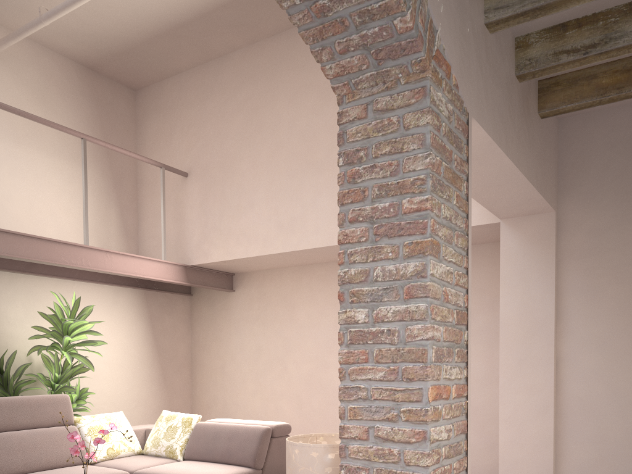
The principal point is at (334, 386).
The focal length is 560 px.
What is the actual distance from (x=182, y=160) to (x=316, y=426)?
317 centimetres

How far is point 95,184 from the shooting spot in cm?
589

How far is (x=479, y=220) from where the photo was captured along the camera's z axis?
4.28 metres

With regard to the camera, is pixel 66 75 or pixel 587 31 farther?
pixel 66 75

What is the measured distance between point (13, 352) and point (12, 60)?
8.98ft

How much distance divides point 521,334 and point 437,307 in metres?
2.19

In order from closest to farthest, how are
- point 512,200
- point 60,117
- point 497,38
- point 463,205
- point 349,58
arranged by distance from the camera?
point 349,58
point 463,205
point 497,38
point 512,200
point 60,117

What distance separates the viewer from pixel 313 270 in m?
5.92

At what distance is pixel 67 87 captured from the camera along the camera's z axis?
18.4 feet

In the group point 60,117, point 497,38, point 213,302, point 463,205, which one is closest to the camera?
point 463,205

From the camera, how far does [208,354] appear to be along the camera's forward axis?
6779 millimetres

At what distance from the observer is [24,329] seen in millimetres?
5187

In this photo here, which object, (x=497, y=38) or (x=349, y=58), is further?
(x=497, y=38)

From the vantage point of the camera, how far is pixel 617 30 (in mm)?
2697

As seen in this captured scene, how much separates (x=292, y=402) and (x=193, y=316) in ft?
5.91

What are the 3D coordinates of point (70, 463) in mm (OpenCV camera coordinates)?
(-2071, 606, 4385)

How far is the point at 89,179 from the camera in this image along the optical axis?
19.1 feet

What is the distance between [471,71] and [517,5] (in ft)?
1.26

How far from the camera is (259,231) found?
17.8 feet

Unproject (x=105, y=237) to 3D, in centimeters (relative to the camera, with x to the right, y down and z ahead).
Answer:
(-246, -159, 599)

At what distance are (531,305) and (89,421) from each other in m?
3.62

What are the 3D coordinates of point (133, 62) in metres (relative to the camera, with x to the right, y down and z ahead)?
(-2.05, -3.30, 5.69)

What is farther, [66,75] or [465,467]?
[66,75]
